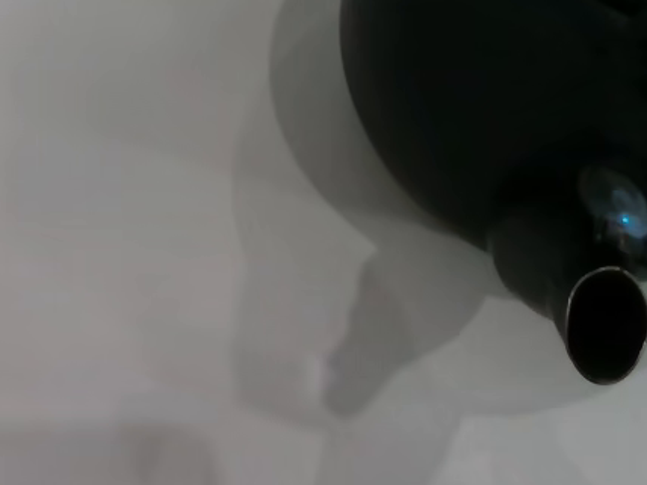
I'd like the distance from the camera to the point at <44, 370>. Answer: 22.6 centimetres
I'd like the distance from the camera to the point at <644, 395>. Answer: 24.4 centimetres
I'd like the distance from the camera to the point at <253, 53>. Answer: 27.5 centimetres
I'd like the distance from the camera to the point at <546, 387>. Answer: 24.1 centimetres
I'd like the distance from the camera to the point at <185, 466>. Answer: 22.1 centimetres
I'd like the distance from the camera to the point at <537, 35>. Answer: 19.6 centimetres
